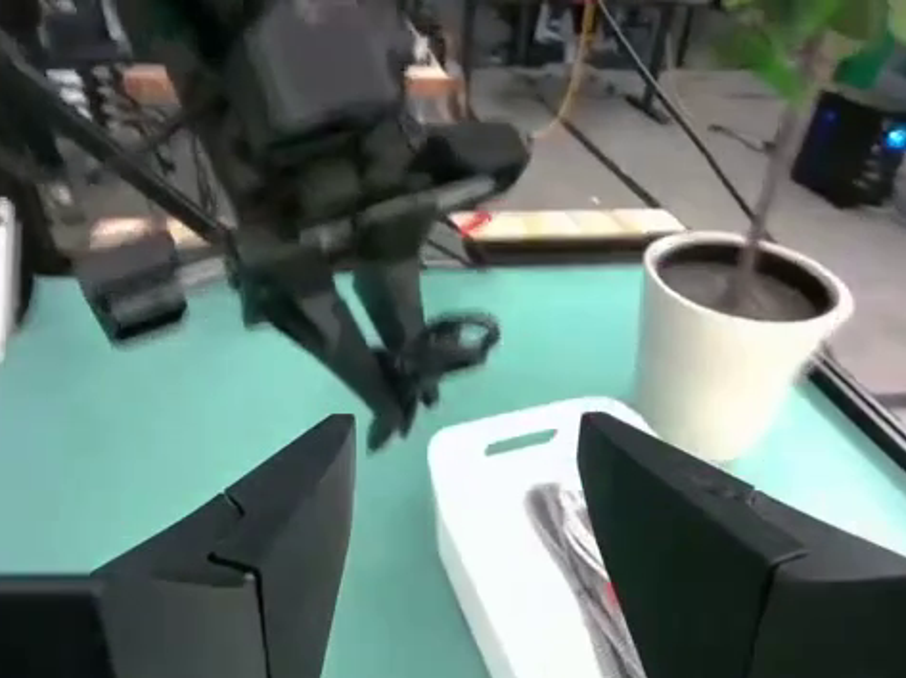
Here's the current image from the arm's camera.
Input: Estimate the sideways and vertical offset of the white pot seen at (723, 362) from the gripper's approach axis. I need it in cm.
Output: 18.4 cm right, then 10.0 cm down.
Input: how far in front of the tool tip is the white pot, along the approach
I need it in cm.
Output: 27.7 cm.
